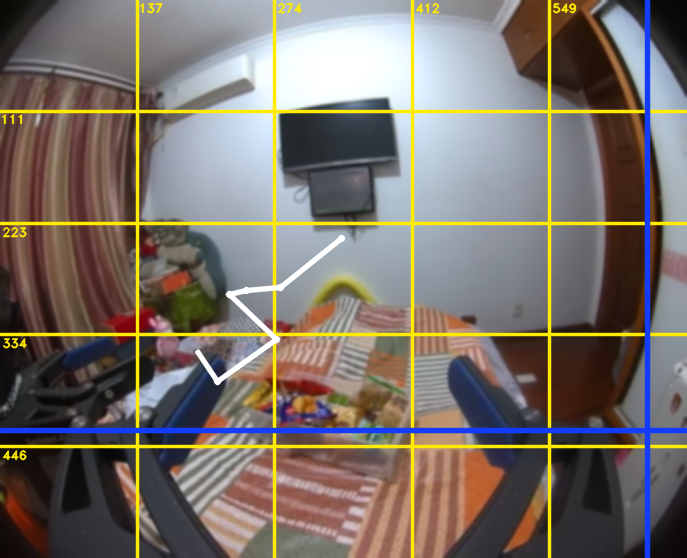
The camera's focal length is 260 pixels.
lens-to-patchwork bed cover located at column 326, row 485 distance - 11.6 inches.
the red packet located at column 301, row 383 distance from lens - 16.9 inches.
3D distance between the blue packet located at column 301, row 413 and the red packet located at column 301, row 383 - 3.0 inches.
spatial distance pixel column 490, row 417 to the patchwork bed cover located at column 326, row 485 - 12.9 inches.
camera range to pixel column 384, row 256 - 65.7 inches.
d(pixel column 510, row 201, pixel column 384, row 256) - 37.6 inches.
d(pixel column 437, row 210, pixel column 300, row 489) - 63.1 inches.
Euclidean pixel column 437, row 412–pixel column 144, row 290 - 74.5 inches.
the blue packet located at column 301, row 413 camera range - 14.0 inches.
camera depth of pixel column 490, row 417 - 2.9 inches.
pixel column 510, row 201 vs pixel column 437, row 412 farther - Pixel column 510, row 201.
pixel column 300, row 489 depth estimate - 11.3 inches.
